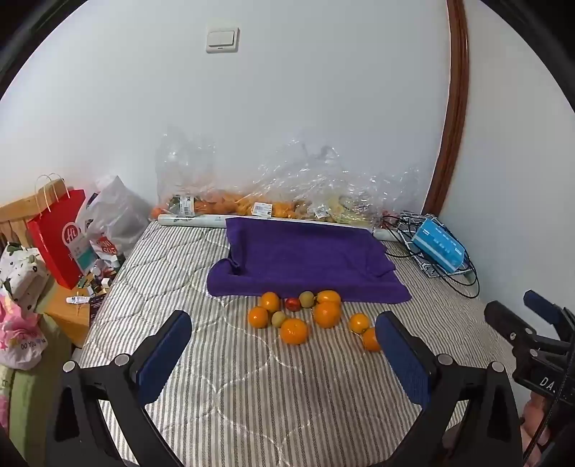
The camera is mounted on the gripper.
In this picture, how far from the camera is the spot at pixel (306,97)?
51.2 cm

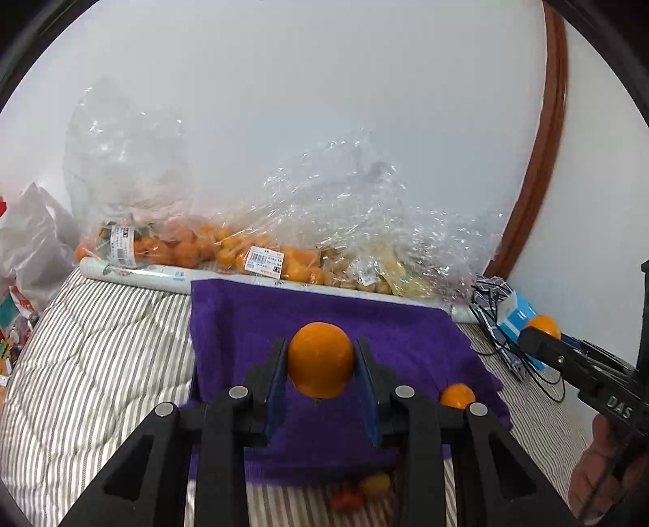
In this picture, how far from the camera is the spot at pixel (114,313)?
22.3 cm

